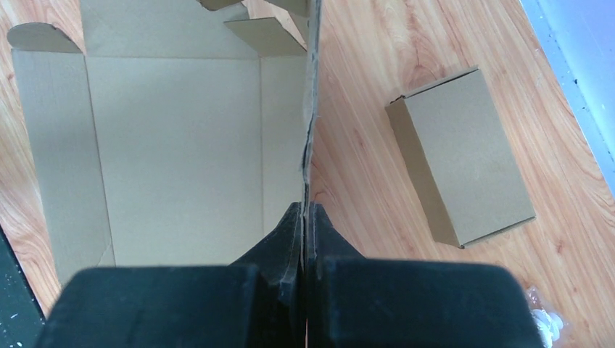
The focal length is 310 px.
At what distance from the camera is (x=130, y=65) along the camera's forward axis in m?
0.325

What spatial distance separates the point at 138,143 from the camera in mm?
339

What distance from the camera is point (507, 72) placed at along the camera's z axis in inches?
15.29

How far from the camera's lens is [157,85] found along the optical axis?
1.090ft

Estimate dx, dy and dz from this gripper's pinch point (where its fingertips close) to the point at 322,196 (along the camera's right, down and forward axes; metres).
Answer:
(0.028, 0.012, 0.236)

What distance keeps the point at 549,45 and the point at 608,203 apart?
0.214 metres

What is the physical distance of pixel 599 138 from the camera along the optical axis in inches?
15.58

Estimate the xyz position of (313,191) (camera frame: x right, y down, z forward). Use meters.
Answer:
(0.011, 0.024, 0.385)

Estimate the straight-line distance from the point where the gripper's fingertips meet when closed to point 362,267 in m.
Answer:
0.116

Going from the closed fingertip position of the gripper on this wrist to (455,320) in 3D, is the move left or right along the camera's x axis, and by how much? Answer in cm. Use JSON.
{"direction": "right", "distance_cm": 2.1}

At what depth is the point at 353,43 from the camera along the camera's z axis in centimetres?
38.6

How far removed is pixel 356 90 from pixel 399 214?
162 mm

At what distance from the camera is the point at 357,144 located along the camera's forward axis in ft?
1.265

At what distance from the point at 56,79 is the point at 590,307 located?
2.200ft

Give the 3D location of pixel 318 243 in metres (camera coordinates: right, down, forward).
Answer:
(0.004, 0.021, 0.091)

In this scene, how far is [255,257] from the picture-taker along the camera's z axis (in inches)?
3.25

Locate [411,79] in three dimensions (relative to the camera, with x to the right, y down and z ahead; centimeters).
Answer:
(13.4, -11.6, 38.7)

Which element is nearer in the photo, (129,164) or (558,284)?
(129,164)

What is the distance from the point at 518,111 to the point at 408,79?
14.6 cm

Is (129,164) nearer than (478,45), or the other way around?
(129,164)

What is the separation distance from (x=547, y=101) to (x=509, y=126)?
5.9 cm

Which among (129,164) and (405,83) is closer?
(129,164)

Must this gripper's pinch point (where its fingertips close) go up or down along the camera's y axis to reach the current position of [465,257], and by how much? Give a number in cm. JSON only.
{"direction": "down", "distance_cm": 8.9}

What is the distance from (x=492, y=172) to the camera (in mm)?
335

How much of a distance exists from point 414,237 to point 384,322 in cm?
38.5
